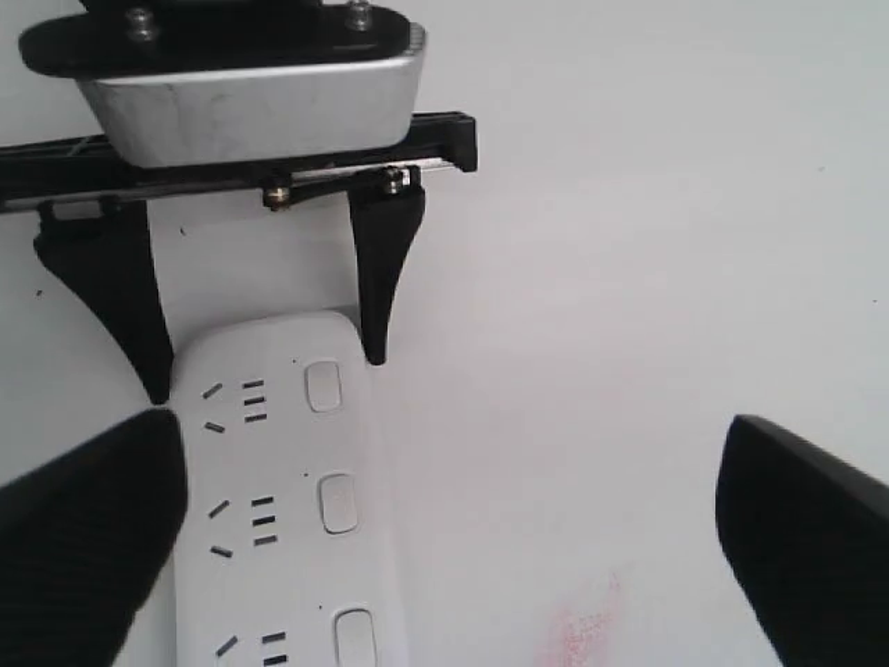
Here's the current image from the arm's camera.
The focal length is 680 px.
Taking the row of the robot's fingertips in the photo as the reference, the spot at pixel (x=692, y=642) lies below it.
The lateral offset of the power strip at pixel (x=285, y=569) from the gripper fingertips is 53 mm to the left.
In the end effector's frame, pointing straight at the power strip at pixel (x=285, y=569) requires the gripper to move down.
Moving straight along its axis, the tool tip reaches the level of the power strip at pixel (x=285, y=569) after 84 mm.
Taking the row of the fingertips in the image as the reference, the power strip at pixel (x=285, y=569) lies below it.
